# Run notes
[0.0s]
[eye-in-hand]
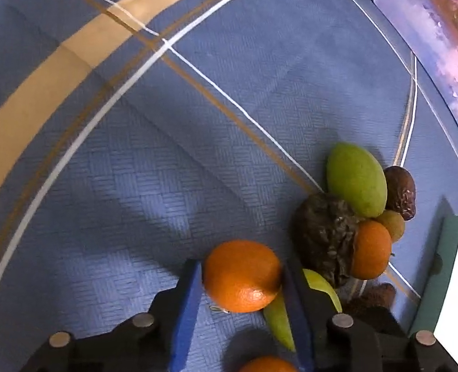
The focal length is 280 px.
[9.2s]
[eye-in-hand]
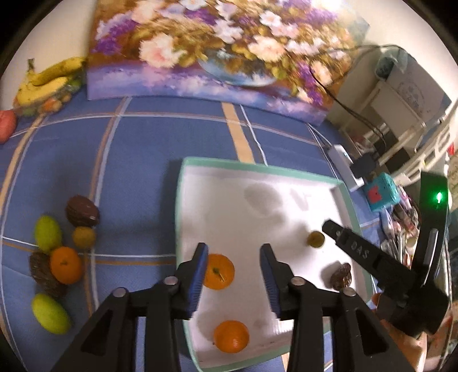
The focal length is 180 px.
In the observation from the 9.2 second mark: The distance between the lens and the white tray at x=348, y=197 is eleven inches.
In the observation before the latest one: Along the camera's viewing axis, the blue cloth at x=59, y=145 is four inches out.
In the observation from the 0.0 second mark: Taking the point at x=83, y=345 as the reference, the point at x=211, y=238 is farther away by three inches.
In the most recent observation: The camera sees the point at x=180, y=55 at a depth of nine inches.
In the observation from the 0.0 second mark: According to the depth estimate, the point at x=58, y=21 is five inches from the camera.
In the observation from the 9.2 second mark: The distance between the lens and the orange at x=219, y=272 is six inches.
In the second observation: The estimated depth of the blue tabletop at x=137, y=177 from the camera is eight inches.
